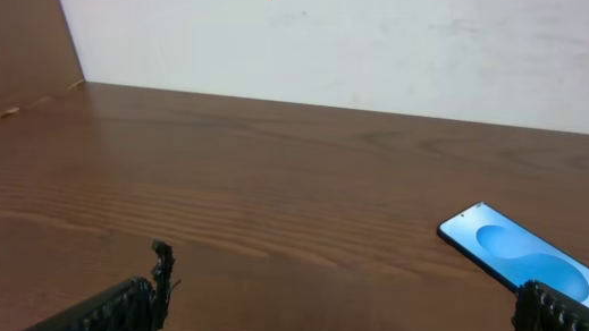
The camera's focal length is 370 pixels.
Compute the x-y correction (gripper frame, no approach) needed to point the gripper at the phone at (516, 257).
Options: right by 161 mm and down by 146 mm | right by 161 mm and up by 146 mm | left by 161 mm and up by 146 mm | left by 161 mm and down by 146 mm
right by 161 mm and down by 146 mm
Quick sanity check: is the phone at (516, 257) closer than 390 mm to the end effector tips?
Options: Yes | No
Yes
